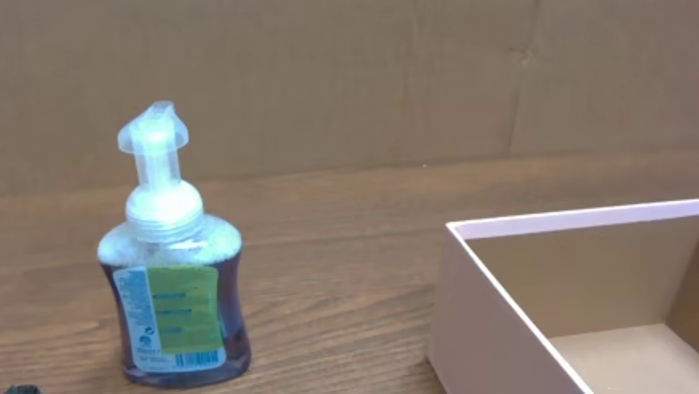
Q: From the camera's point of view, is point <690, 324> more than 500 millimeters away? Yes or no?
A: no
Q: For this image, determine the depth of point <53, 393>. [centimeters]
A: Its depth is about 30.4 centimeters.
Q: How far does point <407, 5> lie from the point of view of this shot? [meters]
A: I'd say 0.578 meters.
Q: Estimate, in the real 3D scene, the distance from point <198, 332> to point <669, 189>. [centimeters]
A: They're about 56.4 centimeters apart.
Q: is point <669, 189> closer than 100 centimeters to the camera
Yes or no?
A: yes
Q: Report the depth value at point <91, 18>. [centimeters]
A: Close to 50.4 centimeters.
